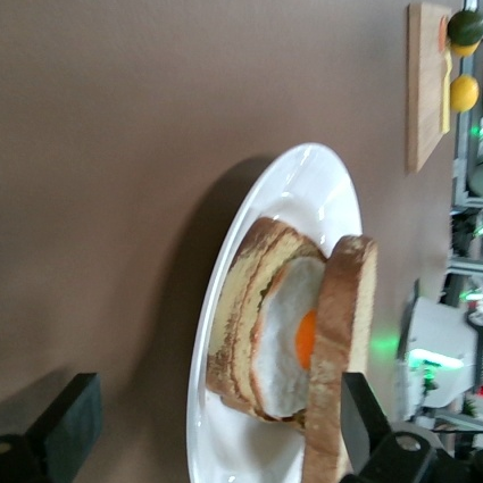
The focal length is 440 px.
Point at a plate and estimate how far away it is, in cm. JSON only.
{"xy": [305, 190], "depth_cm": 27.1}
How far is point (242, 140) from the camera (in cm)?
24.2
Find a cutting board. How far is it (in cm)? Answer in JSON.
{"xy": [425, 60], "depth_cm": 65.2}
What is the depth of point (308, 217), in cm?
28.8
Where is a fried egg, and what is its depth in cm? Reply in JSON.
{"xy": [286, 322], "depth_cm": 23.6}
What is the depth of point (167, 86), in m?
0.185
